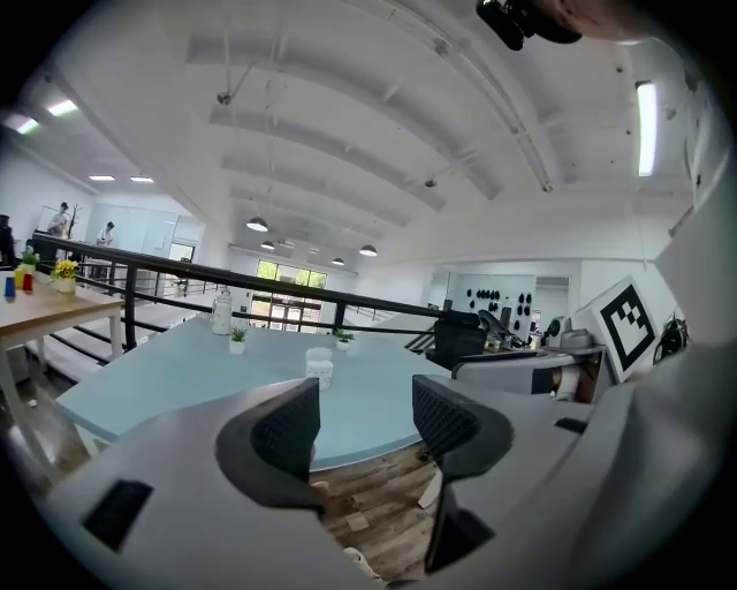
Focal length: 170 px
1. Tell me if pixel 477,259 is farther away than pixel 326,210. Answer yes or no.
no
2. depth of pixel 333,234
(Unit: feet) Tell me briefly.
That's 21.3 ft.
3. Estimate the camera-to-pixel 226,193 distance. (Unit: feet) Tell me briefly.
The depth is 12.4 ft.
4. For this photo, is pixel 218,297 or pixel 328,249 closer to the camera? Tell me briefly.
Pixel 218,297, it seems.
